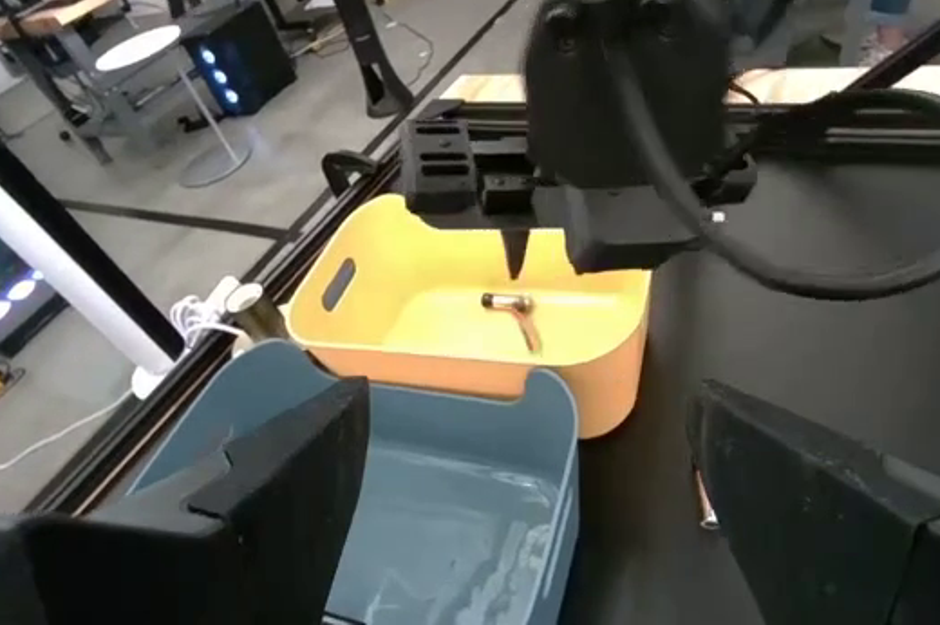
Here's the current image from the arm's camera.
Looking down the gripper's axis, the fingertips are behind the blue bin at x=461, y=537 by 25.0 cm.
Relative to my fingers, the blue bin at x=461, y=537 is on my left.
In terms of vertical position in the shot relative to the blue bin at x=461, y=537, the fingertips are further up.
